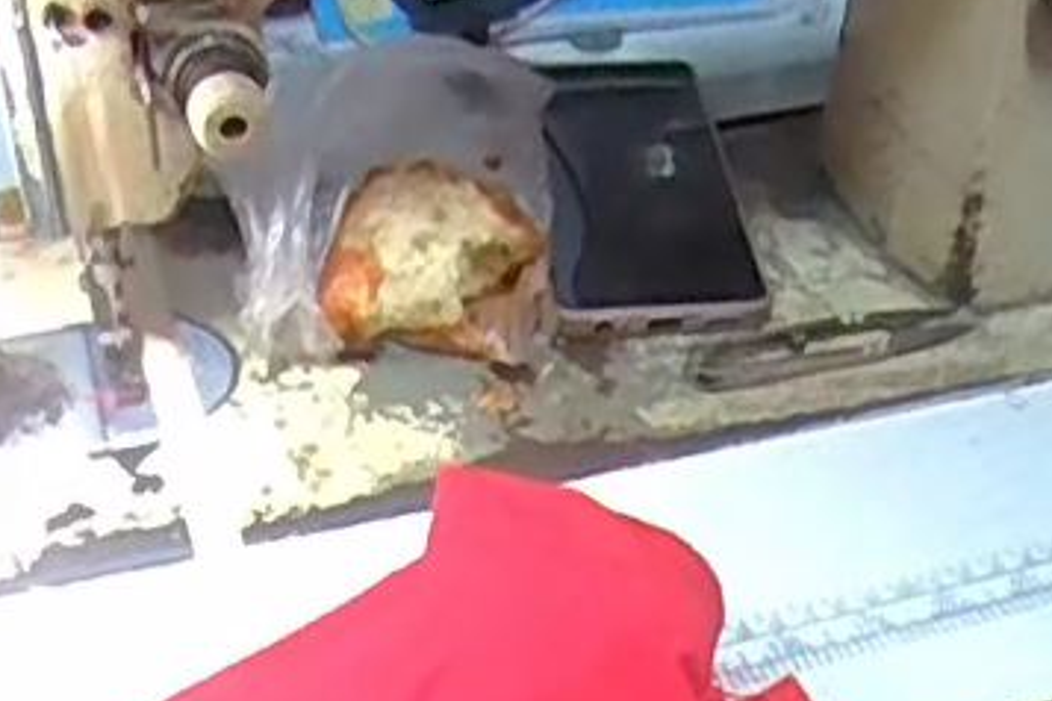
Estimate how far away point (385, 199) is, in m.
0.50
